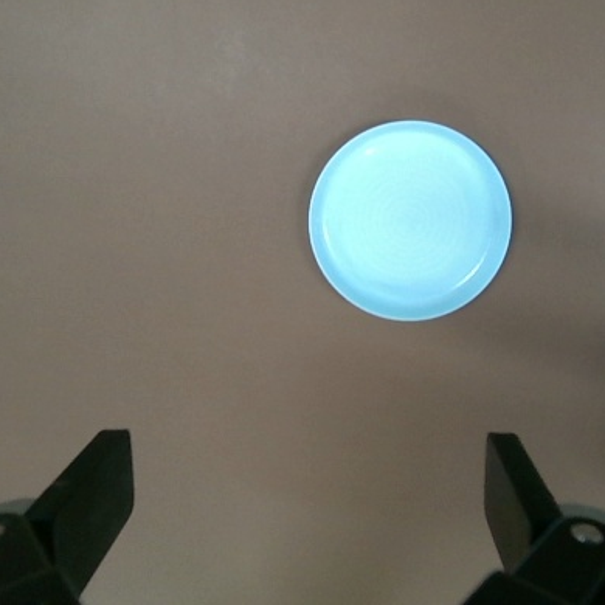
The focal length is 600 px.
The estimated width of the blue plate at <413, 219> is 19 cm.
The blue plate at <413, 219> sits 57 cm from the camera.
